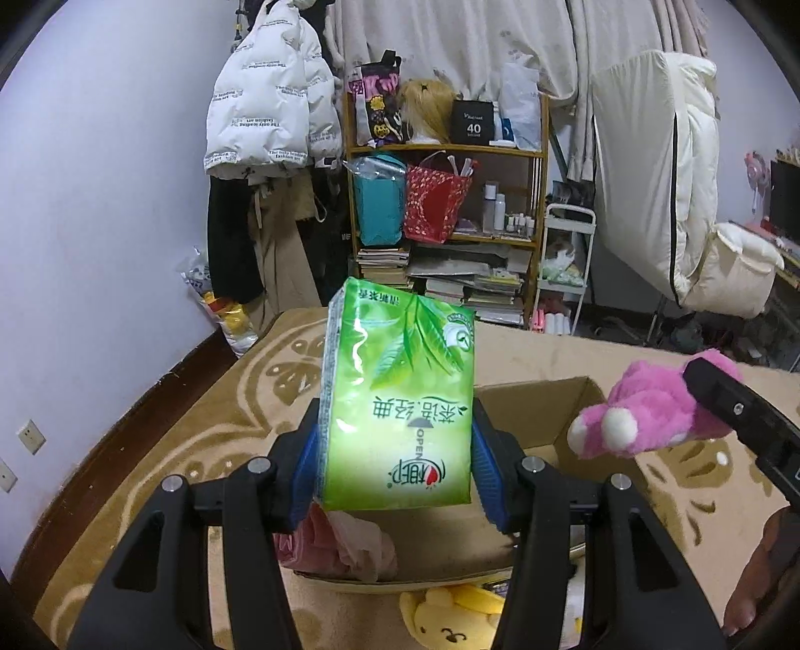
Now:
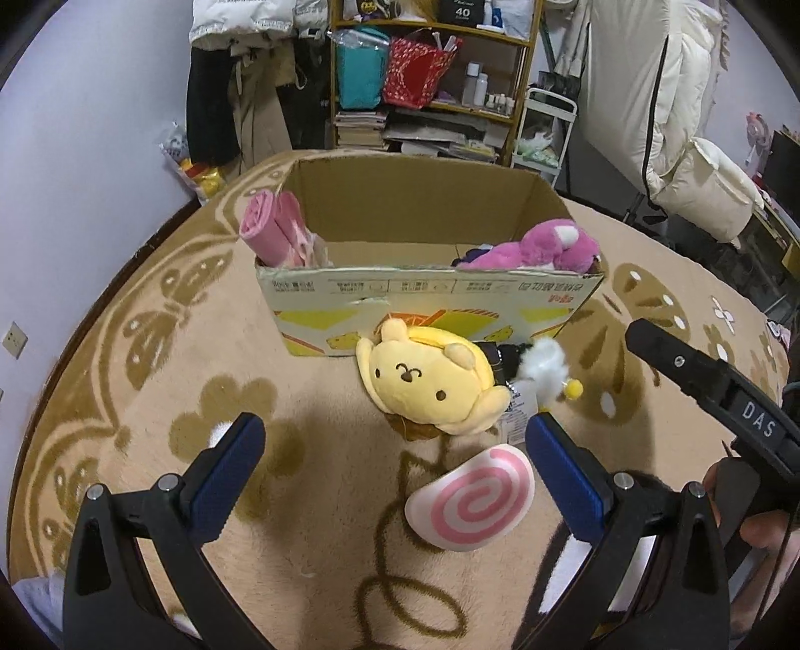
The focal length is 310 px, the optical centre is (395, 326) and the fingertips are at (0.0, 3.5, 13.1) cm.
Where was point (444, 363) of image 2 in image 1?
[488, 629]
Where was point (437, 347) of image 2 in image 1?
[483, 613]
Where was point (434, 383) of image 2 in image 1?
[477, 645]
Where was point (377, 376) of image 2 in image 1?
[422, 632]
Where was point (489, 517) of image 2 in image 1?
out of view
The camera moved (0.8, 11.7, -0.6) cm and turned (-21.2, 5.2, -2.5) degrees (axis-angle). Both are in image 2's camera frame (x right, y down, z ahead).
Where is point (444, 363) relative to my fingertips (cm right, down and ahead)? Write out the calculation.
Same point in image 1: (488, 629)
Lens distortion: too large to triangulate
Depth by eye ≈ 18.8 cm
Right of the camera = (x − centre x) × depth / focal length = (444 − 395) × 18.8 / 310 = 3.0 cm
Down from the camera = (y − centre y) × depth / focal length = (363 − 326) × 18.8 / 310 = 2.2 cm
Offset = (right, down, depth) − fingertips = (3.0, 2.2, 18.8) − (0.0, 3.5, 13.1) = (3.0, -1.3, 5.7) cm
Between the fingers? no
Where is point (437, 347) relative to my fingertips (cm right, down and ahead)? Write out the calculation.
Same point in image 1: (483, 613)
Lens distortion: too large to triangulate
Depth by eye ≈ 20.1 cm
Right of the camera = (x − centre x) × depth / focal length = (437 − 395) × 20.1 / 310 = 2.7 cm
Down from the camera = (y − centre y) × depth / focal length = (347 − 326) × 20.1 / 310 = 1.4 cm
Offset = (right, down, depth) − fingertips = (2.7, 1.4, 20.1) − (0.0, 3.5, 13.1) = (2.7, -2.1, 7.0) cm
Between the fingers? no
